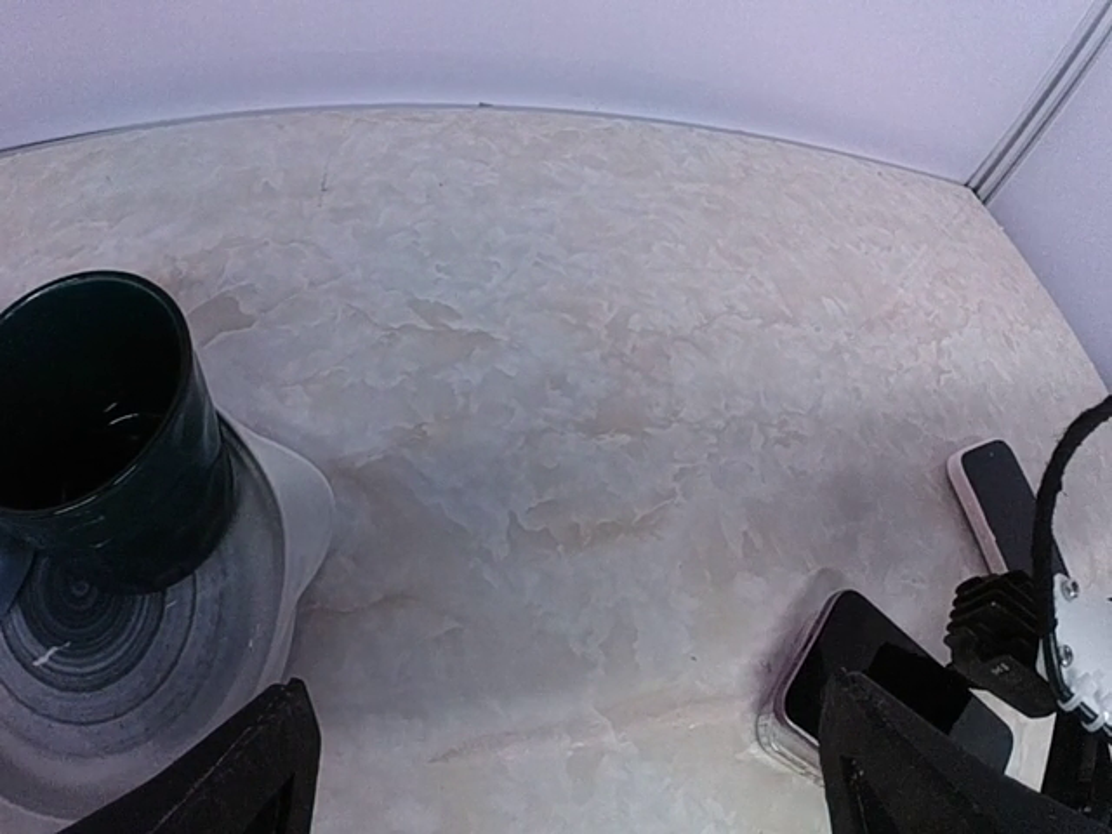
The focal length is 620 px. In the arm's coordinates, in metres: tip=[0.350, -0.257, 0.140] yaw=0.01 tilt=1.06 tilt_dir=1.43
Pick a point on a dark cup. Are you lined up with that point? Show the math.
Dark cup: pixel (117, 487)
Where the gripper would land if lowered vertically: (475, 751)
Gap right in the image ~ -0.107 m
Gap up in the image ~ 0.046 m
Image right, in the arm's axes = (cos(yaw), sin(yaw)) = (cos(0.01), sin(0.01)) = (1.000, 0.010)
Image up, in the arm's axes = (-sin(yaw), cos(yaw)) = (-0.010, 1.000)
Move = gap right * image right + gap up * image up = -0.107 * (1.000, 0.010) + 0.046 * (-0.010, 1.000) = (-0.107, 0.045) m
Target = tip + move = (0.350, -0.257) + (-0.107, 0.045) = (0.243, -0.212) m
Length of the move = sqrt((-0.107)**2 + 0.045**2) = 0.116 m
Lined up (within 0.02 m)? 0.116 >= 0.02, so no
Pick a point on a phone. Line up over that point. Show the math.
Phone: pixel (986, 473)
Where the gripper would land if lowered vertically: (475, 751)
Gap right in the image ~ 0.307 m
Gap up in the image ~ 0.136 m
Image right, in the arm's axes = (cos(yaw), sin(yaw)) = (cos(0.01), sin(0.01)) = (1.000, 0.010)
Image up, in the arm's axes = (-sin(yaw), cos(yaw)) = (-0.010, 1.000)
Move = gap right * image right + gap up * image up = 0.307 * (1.000, 0.010) + 0.136 * (-0.010, 1.000) = (0.306, 0.139) m
Target = tip + move = (0.350, -0.257) + (0.306, 0.139) = (0.656, -0.118) m
Length of the move = sqrt(0.306**2 + 0.139**2) = 0.336 m
Lined up before the move (within 0.02 m)? 0.336 >= 0.02, so no
